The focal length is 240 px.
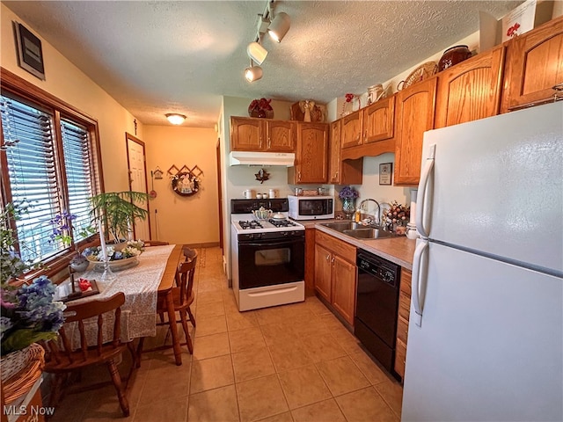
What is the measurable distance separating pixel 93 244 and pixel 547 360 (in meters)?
3.14

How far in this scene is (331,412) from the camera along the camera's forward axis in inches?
59.0

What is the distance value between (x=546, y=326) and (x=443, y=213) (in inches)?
19.4

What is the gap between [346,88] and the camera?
272 centimetres

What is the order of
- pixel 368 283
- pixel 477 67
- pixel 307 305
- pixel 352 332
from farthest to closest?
1. pixel 307 305
2. pixel 352 332
3. pixel 368 283
4. pixel 477 67

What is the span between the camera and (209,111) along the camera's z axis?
3613 millimetres

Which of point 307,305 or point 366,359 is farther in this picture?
point 307,305

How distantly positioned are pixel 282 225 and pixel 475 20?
2239 millimetres

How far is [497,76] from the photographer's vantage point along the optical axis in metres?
1.34

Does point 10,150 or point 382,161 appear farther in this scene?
point 382,161

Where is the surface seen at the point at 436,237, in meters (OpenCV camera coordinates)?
(0.73, 0.13, 1.12)

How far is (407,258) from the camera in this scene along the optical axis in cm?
158

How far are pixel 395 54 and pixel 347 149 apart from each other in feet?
3.29

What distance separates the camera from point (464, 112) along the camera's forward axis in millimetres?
1508

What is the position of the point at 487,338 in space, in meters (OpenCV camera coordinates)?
(0.81, 0.50, 0.93)

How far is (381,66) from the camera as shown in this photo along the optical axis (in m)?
2.20

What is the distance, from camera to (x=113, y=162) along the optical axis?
9.78 feet

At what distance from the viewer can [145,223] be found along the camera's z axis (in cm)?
423

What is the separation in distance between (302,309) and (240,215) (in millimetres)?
1404

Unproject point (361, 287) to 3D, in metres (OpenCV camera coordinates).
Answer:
(0.68, 0.66, 2.04)

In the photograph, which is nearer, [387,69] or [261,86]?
[387,69]

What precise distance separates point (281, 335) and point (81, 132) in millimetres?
2844

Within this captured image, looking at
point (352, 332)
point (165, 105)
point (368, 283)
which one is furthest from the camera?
point (165, 105)
